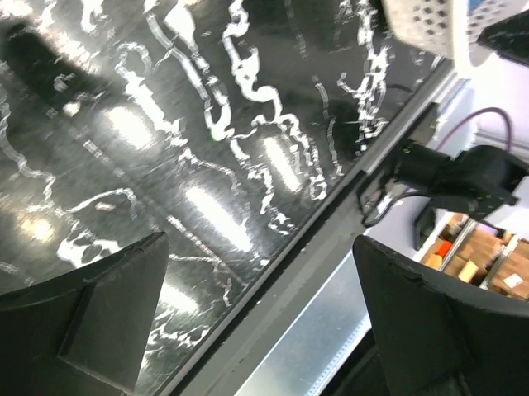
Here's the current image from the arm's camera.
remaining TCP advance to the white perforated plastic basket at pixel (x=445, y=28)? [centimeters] About 19.7 centimeters along the axis.
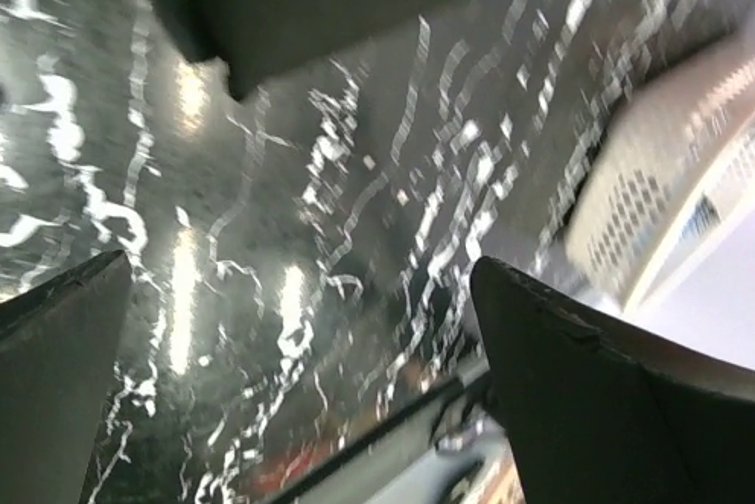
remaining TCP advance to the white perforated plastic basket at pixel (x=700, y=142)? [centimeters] About 22.9 centimeters along the axis.
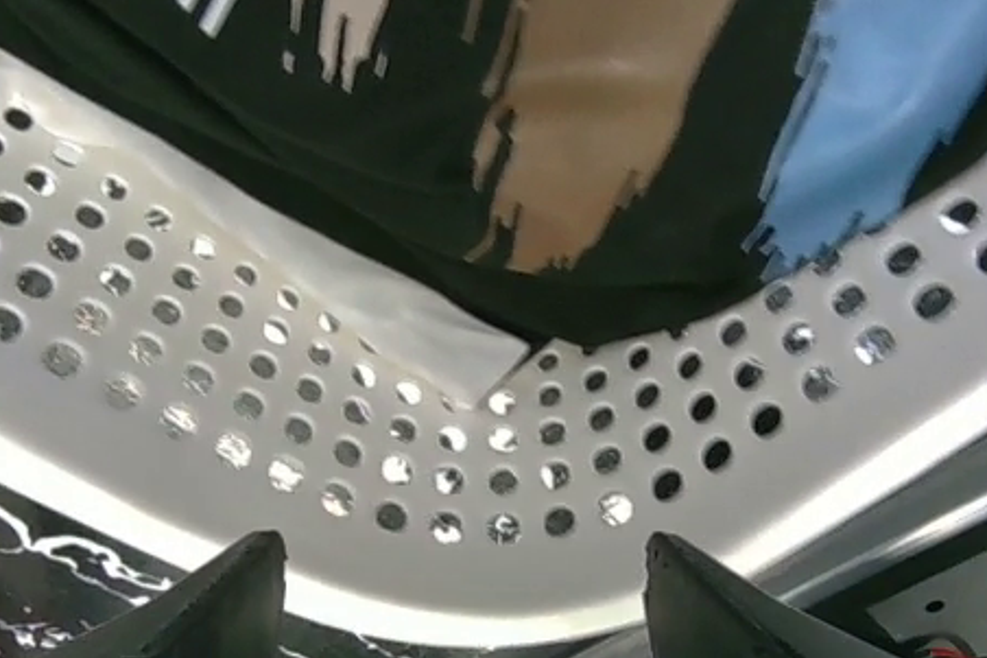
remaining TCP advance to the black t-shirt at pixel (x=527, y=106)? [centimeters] About 6.1 centimeters along the axis.
